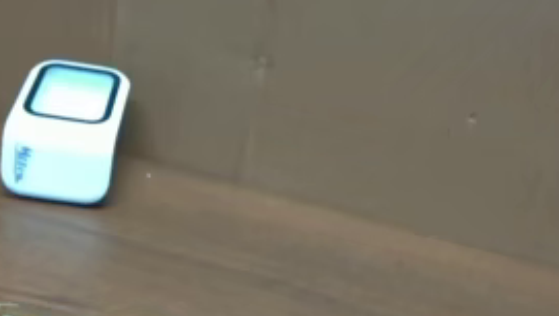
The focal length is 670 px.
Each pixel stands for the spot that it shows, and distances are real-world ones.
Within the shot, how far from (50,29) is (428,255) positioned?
0.42 meters

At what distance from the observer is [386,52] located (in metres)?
0.58

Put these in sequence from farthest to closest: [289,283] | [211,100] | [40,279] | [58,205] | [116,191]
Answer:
[211,100] → [116,191] → [58,205] → [289,283] → [40,279]

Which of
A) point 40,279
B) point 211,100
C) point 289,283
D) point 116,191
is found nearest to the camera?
point 40,279

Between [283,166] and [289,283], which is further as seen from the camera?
[283,166]

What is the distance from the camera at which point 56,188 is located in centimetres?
53.6

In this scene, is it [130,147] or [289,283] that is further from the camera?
[130,147]

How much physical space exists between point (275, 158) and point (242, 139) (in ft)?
0.12

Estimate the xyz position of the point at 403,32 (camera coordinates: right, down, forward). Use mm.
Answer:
(103, -105, 577)

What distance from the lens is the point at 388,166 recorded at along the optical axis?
24.20 inches

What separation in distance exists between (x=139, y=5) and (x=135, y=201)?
186mm

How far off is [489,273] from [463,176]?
0.09 m

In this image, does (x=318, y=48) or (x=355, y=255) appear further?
(x=318, y=48)

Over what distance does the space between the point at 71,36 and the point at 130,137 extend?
0.373 ft

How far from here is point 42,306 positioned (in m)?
0.41

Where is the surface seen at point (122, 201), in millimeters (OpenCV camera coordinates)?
(-136, 38, 572)

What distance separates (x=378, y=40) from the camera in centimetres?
58.4

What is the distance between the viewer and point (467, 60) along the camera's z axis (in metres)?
0.57

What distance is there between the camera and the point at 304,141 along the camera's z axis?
62.7 cm

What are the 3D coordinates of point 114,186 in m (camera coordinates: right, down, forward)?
(-0.149, 0.026, 0.597)

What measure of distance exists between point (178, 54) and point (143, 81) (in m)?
0.05

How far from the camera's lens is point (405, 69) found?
58.5 cm

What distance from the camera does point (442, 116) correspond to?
589 mm
